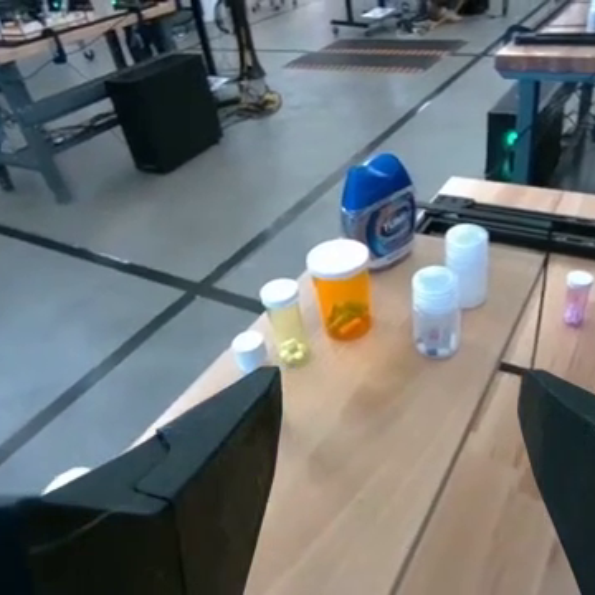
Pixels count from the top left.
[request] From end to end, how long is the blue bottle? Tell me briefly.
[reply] 9.8 cm or so.
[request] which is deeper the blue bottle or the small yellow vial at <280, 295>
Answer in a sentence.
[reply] I'd go with the blue bottle.
